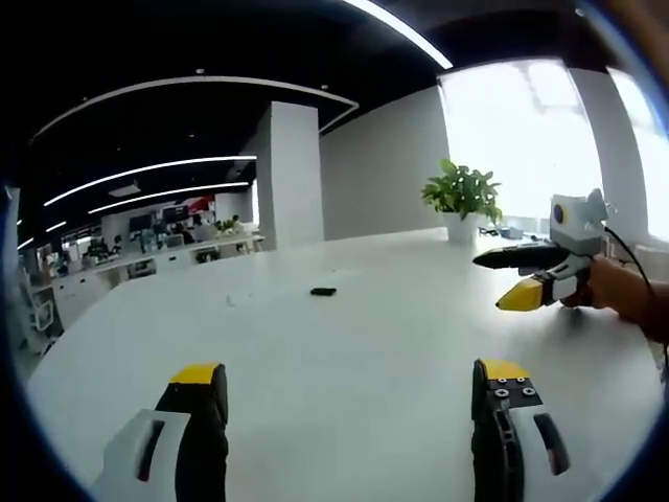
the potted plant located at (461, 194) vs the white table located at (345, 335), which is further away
potted plant
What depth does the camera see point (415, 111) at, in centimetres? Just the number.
237.7
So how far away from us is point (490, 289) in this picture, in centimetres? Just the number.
32.4
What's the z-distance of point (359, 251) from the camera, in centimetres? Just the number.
76.6
